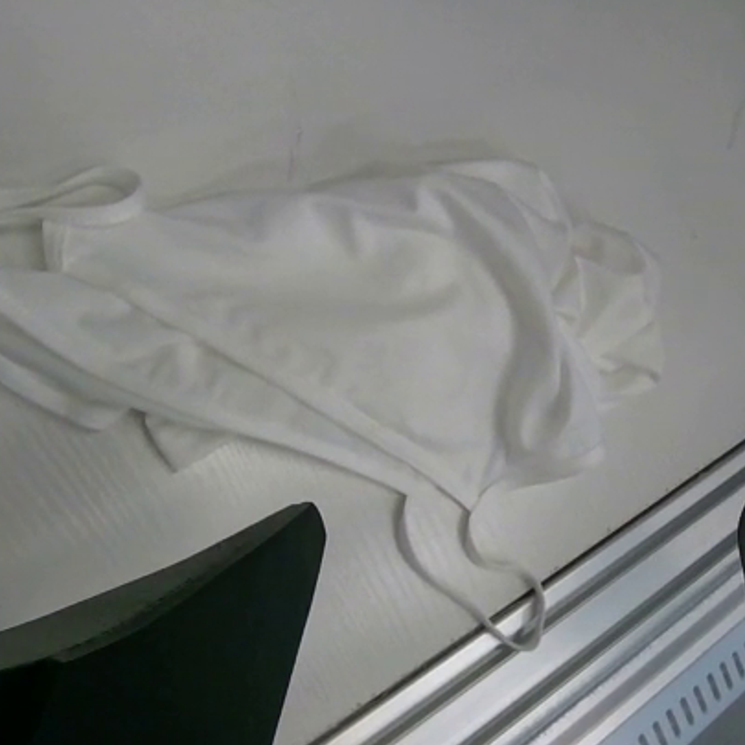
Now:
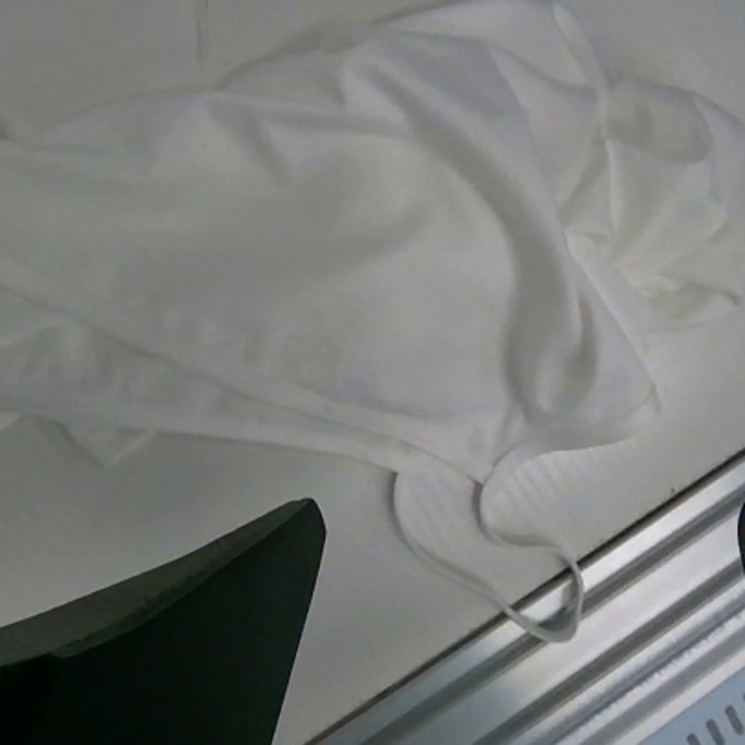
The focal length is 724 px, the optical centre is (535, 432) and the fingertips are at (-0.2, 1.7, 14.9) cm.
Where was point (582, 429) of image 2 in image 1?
[551, 465]
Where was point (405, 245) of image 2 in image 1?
[442, 310]
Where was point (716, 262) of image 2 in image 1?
[644, 348]
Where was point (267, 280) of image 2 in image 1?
[337, 327]
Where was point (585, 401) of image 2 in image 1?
[558, 438]
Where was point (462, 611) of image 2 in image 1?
[447, 623]
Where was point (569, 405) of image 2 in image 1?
[545, 441]
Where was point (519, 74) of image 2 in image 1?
[523, 208]
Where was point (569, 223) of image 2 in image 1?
[556, 305]
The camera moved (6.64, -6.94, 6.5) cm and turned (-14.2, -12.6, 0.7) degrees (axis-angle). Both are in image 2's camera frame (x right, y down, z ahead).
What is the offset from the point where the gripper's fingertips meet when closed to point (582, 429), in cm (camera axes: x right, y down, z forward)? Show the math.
In image 1: (551, 465)
Lens distortion: small
With the camera's turn undone = (551, 465) rotated by (14.2, 12.6, -0.7) degrees = (716, 280)
Parallax in y = 280 - 429 = -149 px
Pixels from centre = 280 - 432 = -152 px
Depth = (focal length × move down - pixels from centre × move ahead) / parallax = (724 × (-6.94) - (-152) × 6.5) / (-149) = (-5024.56 - (-988)) / (-149) = -4036.56 / (-149) = 27.1 cm
Right of the camera = (x - centre x) × depth / focal length = (582 - 535) × 27.1 / 724 = 1.8 cm
Down from the camera = (y - centre y) × depth / focal length = (429 - 432) × 27.1 / 724 = -0.1 cm
Offset = (right, down, depth) - fingertips = (1.8, -0.1, 27.1) - (-0.2, 1.7, 14.9) = (2.0, -1.8, 12.2) cm
Between the fingers? no
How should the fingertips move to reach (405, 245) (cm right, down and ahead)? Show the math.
In image 1: (442, 310)
Lens distortion: small
With the camera's turn undone = (442, 310) rotated by (14.2, 12.6, -0.7) degrees = (599, 114)
Parallax in x = 599 - 405 = 194 px
Pixels from centre = 599 - 535 = 64 px
Depth = (focal length × move right - pixels from centre × move ahead) / parallax = (724 × 6.64 - 64 × 6.5) / 194 = (4807.36 - 416) / 194 = 4391.36 / 194 = 22.6 cm
Right of the camera = (x - centre x) × depth / focal length = (405 - 535) × 22.6 / 724 = -4.1 cm
Down from the camera = (y - centre y) × depth / focal length = (245 - 432) × 22.6 / 724 = -5.8 cm
Offset = (right, down, depth) - fingertips = (-4.1, -5.8, 22.6) - (-0.2, 1.7, 14.9) = (-3.9, -7.5, 7.7) cm
Between the fingers? no
